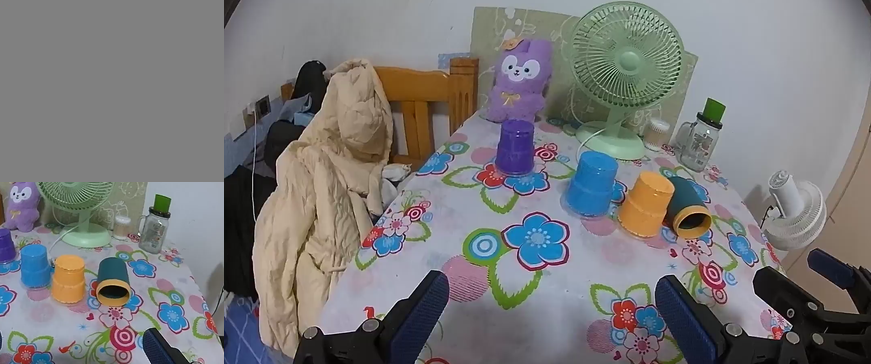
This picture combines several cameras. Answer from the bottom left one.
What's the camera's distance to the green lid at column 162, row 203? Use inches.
19.0 inches.
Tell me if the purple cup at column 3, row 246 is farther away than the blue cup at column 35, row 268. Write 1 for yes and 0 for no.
1
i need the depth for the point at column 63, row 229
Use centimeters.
I'd say 56.3 centimeters.
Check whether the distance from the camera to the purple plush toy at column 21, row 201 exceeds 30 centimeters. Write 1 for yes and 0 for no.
1
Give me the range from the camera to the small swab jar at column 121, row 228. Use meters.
It's about 0.584 meters away.
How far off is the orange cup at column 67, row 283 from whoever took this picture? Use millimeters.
Depth: 294 millimeters.
